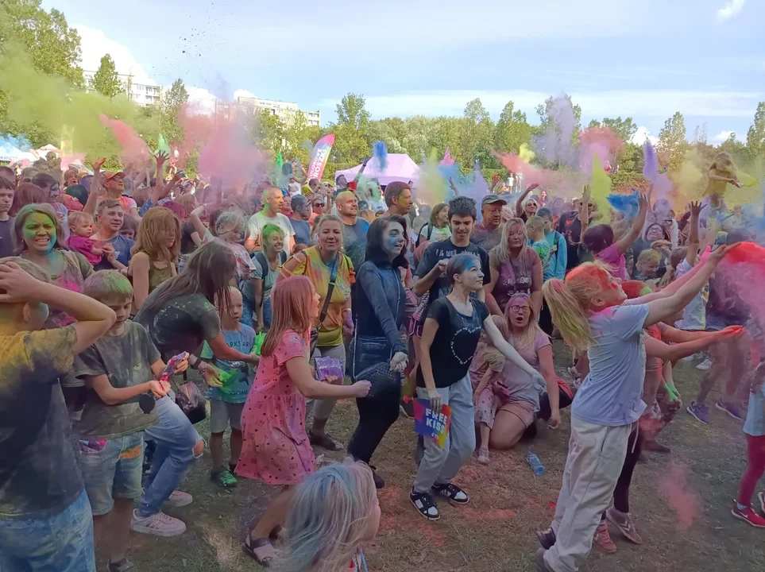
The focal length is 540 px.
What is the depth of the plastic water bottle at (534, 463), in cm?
455.9
